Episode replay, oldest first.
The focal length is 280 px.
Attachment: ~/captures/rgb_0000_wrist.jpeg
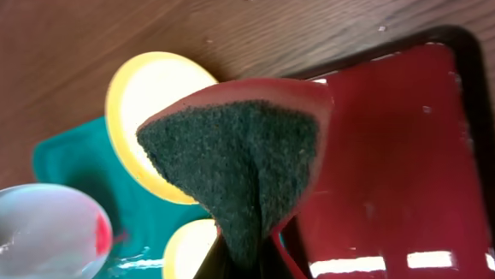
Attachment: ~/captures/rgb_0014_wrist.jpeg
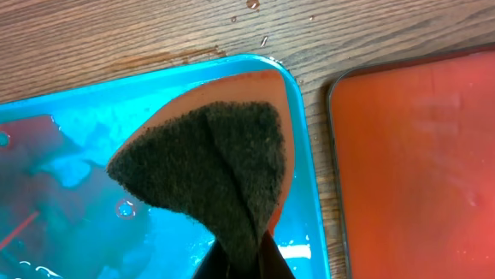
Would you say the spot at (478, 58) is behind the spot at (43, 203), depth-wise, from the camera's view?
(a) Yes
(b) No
b
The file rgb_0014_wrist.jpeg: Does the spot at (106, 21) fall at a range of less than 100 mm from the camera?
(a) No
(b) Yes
a
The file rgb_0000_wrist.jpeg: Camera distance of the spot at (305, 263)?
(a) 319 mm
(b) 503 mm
a
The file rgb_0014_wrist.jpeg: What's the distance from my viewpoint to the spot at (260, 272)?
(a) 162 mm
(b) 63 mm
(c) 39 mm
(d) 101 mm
b
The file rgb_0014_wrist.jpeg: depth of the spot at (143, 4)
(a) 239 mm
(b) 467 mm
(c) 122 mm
a
